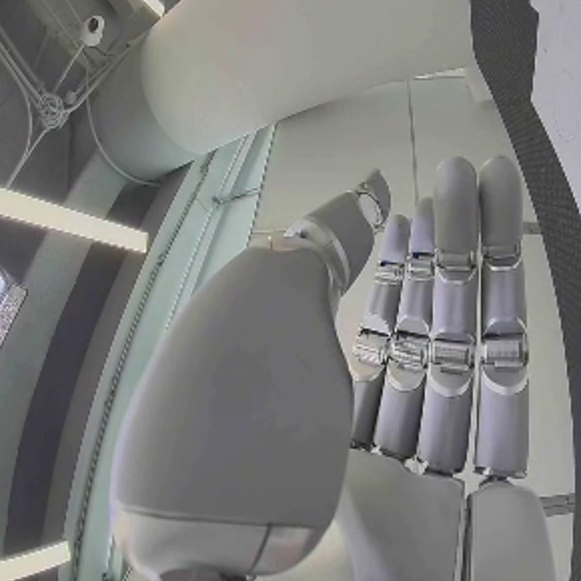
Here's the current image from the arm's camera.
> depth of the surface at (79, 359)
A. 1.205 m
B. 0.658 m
A
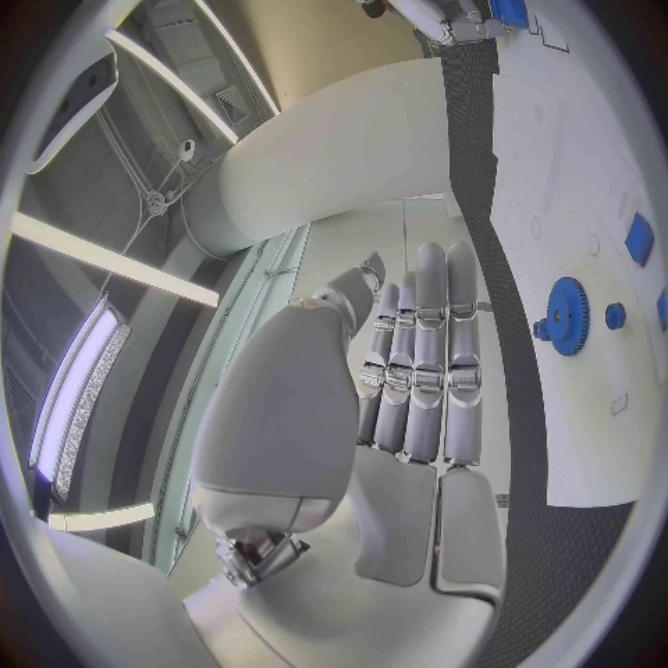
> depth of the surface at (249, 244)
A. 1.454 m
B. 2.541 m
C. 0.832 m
A
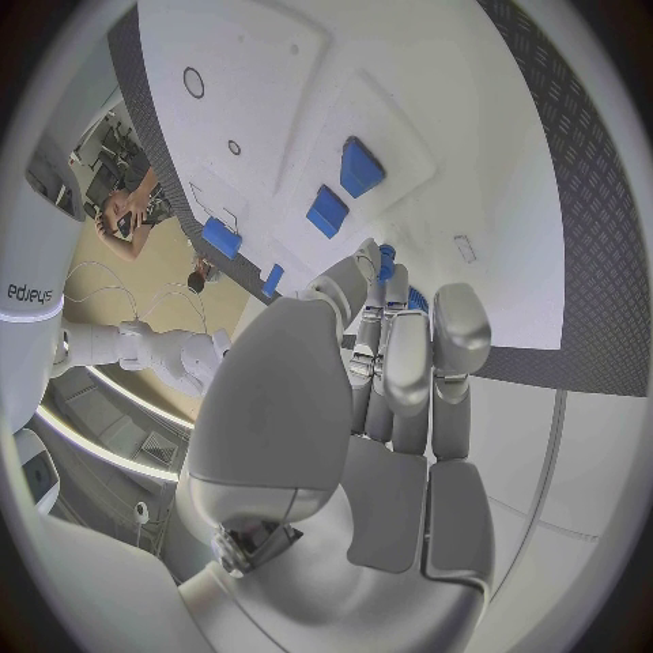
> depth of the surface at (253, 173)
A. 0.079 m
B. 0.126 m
B
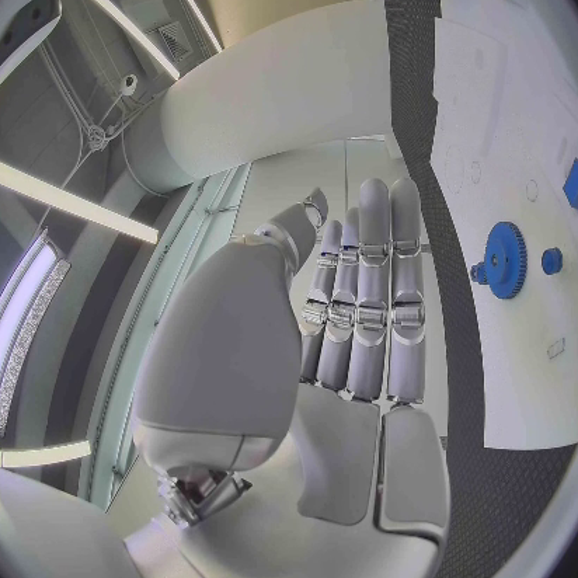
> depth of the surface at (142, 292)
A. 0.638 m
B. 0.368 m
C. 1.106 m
C
